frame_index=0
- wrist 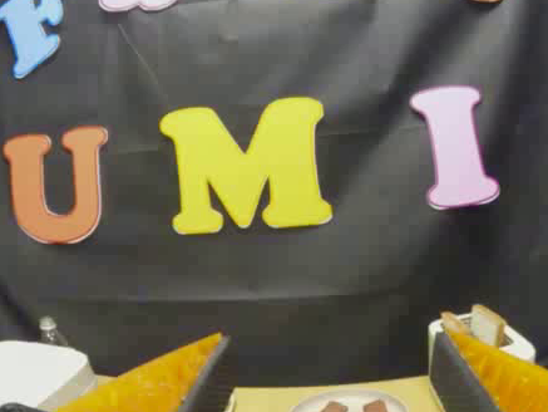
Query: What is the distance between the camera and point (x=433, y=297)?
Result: About 829 mm.
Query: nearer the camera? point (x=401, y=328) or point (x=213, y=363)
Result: Point (x=213, y=363).
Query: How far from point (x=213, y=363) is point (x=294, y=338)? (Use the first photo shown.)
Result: About 781 mm.
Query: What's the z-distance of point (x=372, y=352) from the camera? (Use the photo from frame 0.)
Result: About 846 mm.
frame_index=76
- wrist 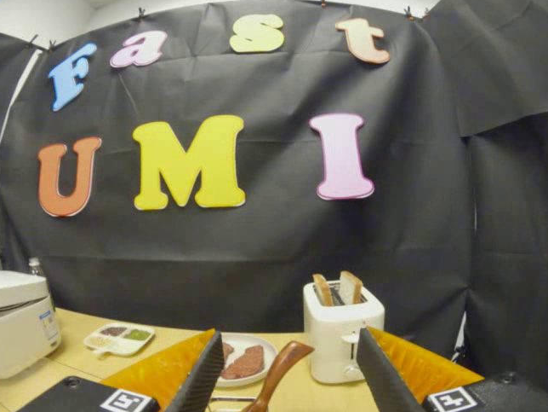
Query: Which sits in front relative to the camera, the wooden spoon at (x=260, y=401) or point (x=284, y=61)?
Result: The wooden spoon at (x=260, y=401).
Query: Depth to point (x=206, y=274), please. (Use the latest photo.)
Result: About 743 mm.
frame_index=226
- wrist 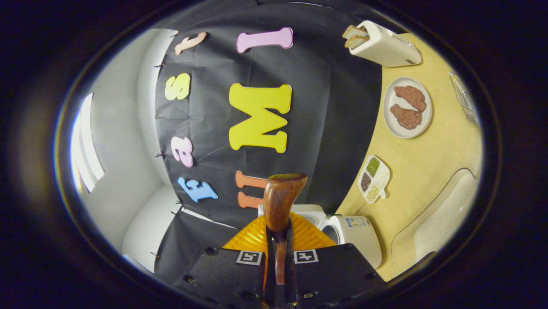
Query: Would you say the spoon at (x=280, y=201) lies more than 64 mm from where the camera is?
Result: Yes.
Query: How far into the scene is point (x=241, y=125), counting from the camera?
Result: About 630 mm.
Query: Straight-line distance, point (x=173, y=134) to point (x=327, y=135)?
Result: About 919 mm.
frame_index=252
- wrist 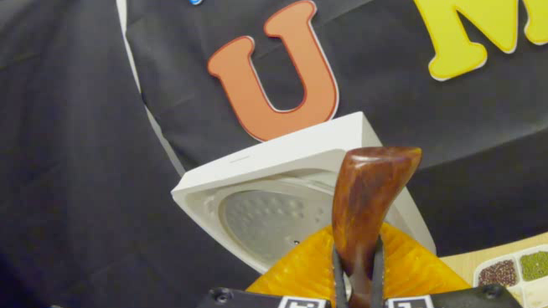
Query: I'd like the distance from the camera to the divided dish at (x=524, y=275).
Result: About 240 mm.
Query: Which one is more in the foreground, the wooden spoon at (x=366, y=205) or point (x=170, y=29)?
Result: The wooden spoon at (x=366, y=205).
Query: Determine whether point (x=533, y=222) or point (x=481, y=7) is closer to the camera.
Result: Point (x=481, y=7).
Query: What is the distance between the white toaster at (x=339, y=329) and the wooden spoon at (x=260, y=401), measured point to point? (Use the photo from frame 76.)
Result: About 183 mm.
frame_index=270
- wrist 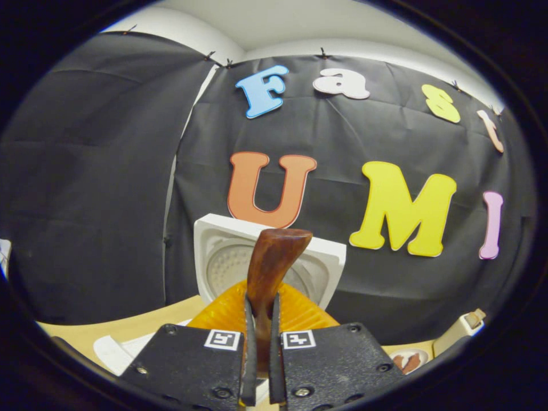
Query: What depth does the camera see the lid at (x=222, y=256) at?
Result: About 222 mm.
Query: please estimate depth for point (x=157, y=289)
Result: About 644 mm.
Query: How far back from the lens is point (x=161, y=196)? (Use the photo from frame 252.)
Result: About 713 mm.
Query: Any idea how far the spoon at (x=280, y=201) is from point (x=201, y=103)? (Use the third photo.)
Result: About 736 mm.
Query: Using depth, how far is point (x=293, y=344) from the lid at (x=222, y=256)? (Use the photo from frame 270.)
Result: About 185 mm.
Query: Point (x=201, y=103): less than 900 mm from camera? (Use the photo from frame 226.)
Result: Yes.
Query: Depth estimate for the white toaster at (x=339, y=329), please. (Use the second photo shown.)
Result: About 360 mm.
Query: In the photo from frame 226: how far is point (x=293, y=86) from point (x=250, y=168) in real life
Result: About 508 mm.
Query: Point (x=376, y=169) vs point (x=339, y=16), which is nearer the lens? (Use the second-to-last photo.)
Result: Point (x=376, y=169).
